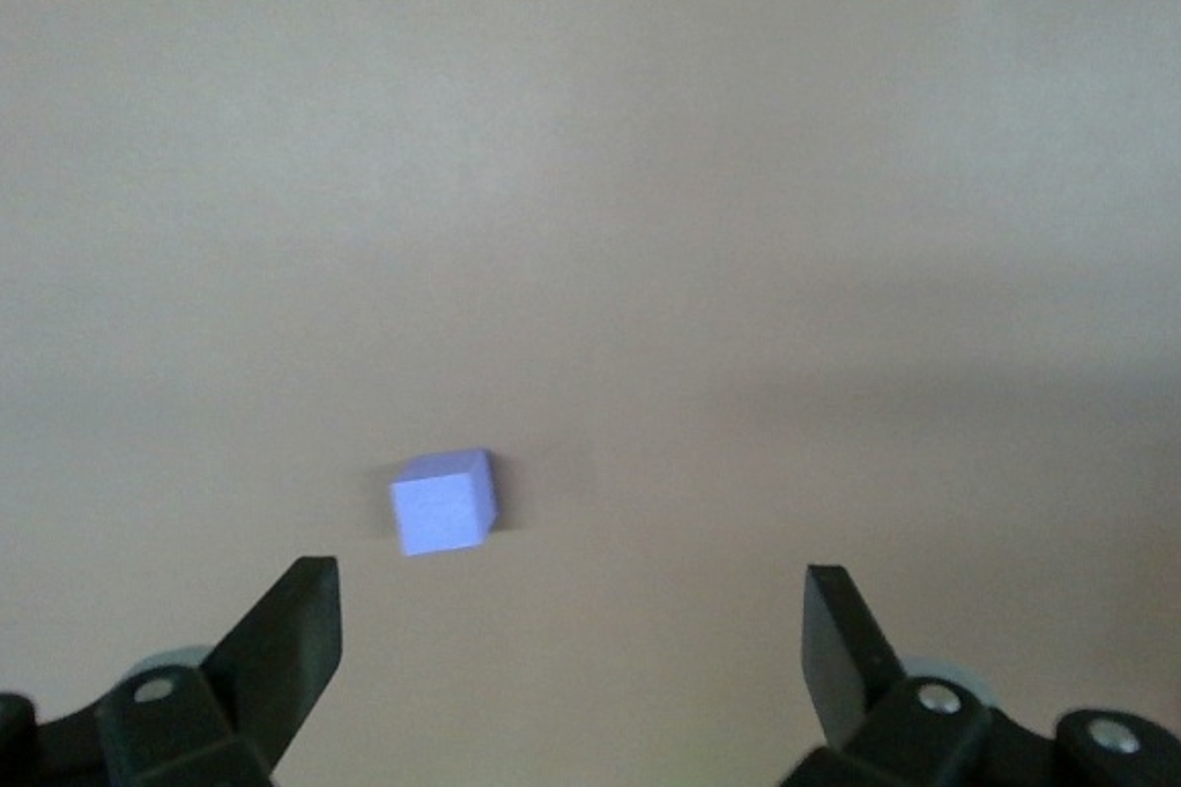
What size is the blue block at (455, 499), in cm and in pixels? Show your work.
True span ~ 7.4 cm
Edges: (395, 509), (492, 494)
Apparent span = sqrt((492 - 395)**2 + (509 - 494)**2) = 98 px
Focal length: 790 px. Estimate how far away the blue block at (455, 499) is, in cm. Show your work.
Distance from the camera = focal length * true span / apparent span = 790 * 7.4 / 98 = 59.7 cm
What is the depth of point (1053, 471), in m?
0.64
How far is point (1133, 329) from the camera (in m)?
0.62
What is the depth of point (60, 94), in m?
0.62
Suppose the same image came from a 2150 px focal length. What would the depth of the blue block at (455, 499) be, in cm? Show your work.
Distance from the camera = focal length * true span / apparent span = 2150 * 7.4 / 98 = 162.3 cm
